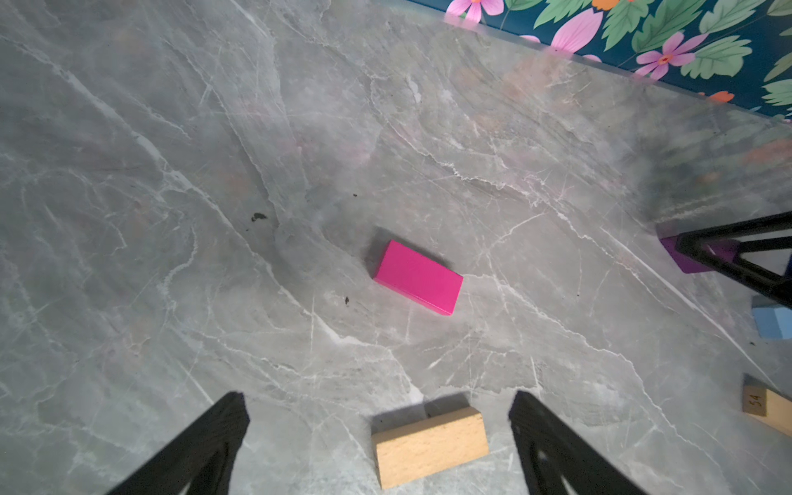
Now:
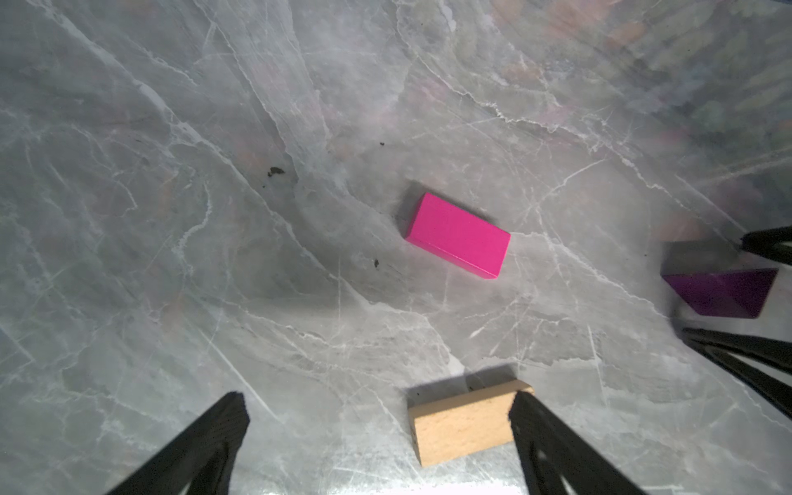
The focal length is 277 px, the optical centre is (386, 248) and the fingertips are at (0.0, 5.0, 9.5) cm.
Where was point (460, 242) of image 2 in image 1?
[421, 283]
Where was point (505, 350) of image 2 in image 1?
[459, 380]
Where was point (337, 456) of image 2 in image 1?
[304, 483]
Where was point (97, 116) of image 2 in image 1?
[94, 163]
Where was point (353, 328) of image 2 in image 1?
[324, 360]
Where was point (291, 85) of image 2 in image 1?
[276, 142]
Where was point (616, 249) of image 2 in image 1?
[554, 290]
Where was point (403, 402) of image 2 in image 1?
[367, 429]
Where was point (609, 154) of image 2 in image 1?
[547, 209]
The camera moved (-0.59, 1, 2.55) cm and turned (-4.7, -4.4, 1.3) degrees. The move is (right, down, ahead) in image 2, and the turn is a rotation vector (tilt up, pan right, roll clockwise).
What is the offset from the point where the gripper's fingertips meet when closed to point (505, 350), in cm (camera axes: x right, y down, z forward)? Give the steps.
Match in image 1: (459, 380)
Lens distortion: small
Corrected for the turn = (459, 380) rotated by (4.7, 4.4, -1.3) degrees = (482, 354)
Parallax in x = 482 - 505 = -23 px
Pixels from centre = 482 - 386 = 96 px
Depth = (focal length * move right - pixels from centre * move ahead) / parallax = (277 * (-0.59) - 96 * 2.55) / (-23) = (-163.43 - 244.8) / (-23) = -408.23 / (-23) = 17.7 cm
Right of the camera ≈ 7.6 cm
Down from the camera ≈ 6.1 cm
From the fingertips = (right, down, depth) - fingertips = (7.6, 6.1, 17.7) - (0.0, 5.0, 9.5) = (7.6, 1.1, 8.2) cm
Between the fingers? no
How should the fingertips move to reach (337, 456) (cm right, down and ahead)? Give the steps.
Match in image 1: (304, 483)
Lens distortion: small, but non-square pixels can throw off triangulation
Depth ≈ 15.7 cm
Right of the camera ≈ -2.8 cm
Down from the camera ≈ 11.0 cm
From the fingertips = (right, down, depth) - fingertips = (-2.8, 11.0, 15.7) - (0.0, 5.0, 9.5) = (-2.8, 6.0, 6.2) cm
Between the fingers? no
